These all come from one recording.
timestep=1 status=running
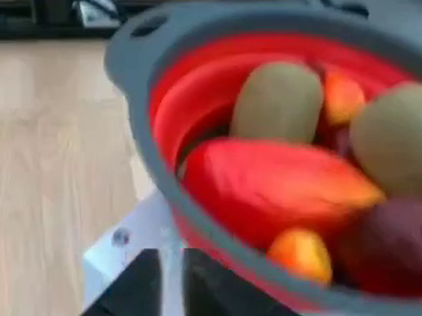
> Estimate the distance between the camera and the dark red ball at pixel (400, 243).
192 mm.
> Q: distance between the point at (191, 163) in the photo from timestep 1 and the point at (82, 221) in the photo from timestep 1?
210 mm.
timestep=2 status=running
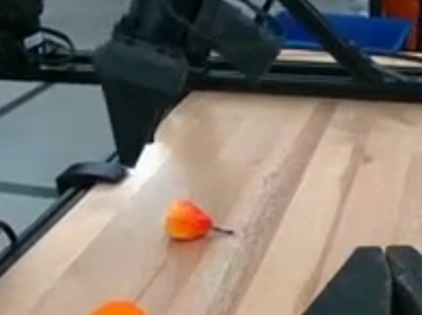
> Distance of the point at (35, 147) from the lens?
2764 mm.
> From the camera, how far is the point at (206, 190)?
630 mm.
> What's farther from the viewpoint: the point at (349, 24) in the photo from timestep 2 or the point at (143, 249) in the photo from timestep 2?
The point at (349, 24) in the photo from timestep 2.
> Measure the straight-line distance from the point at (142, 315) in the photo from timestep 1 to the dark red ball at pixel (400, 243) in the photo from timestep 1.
152 mm.
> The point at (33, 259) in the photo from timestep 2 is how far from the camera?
555 mm.
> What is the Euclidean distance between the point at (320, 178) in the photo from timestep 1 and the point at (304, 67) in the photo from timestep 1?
75 mm.
